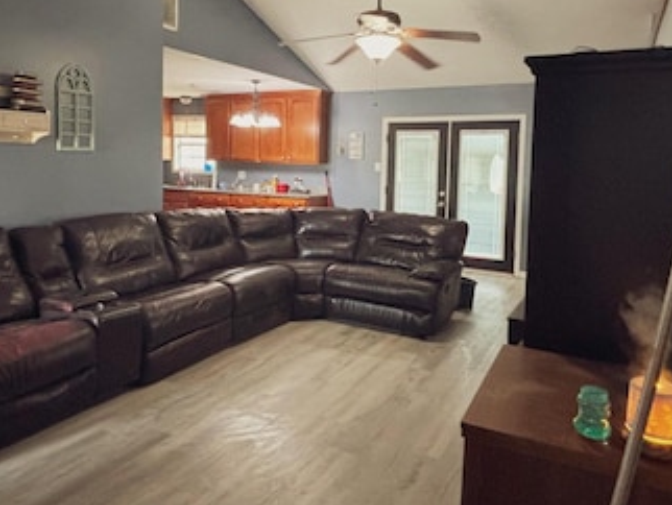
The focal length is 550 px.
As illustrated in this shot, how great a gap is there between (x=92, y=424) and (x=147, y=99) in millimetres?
2593

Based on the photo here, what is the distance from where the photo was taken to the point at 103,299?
10.7 feet

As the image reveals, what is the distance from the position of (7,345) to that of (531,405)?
2.37 meters

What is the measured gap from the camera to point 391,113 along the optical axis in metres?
7.29

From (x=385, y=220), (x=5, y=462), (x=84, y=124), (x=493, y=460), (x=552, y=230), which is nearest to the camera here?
(x=493, y=460)

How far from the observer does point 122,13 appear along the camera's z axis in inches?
157

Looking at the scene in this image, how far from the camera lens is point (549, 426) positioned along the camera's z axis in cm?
132

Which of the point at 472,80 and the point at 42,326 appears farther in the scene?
the point at 472,80

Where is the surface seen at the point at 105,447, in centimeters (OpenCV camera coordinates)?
(-108, 89, 266)

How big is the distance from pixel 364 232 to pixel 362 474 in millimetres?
2876

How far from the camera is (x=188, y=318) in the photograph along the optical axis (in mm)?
3534

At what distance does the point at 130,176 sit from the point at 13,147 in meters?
0.96

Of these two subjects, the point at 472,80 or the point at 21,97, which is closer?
the point at 21,97

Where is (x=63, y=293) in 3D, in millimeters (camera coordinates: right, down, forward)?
(-1689, 230, 3418)

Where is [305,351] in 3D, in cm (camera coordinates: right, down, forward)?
(-22, 67, 399)

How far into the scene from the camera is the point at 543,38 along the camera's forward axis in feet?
17.9

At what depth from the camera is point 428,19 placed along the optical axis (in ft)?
18.2

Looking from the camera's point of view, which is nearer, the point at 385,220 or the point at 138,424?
the point at 138,424

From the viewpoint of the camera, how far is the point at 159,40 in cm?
435

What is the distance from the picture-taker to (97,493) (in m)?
2.33

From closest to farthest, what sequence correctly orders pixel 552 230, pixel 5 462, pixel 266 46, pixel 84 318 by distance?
pixel 552 230, pixel 5 462, pixel 84 318, pixel 266 46

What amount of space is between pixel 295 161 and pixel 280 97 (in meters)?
0.94

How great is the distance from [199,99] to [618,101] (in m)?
8.13
